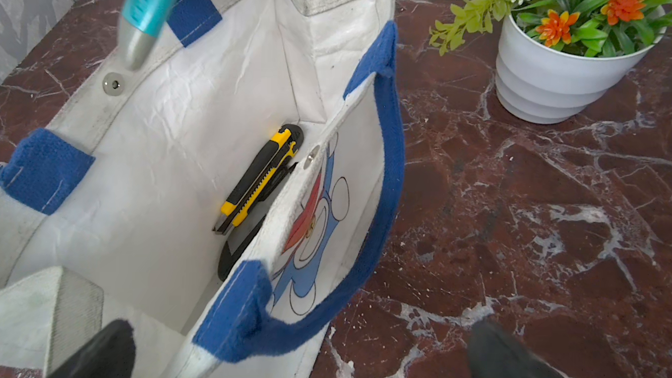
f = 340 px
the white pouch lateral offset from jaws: Left: 5 in.
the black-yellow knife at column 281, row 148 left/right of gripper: Left.
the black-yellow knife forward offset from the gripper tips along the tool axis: 12 in.
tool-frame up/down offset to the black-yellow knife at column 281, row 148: Down: 4 in.
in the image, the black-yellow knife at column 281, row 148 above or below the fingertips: Above.
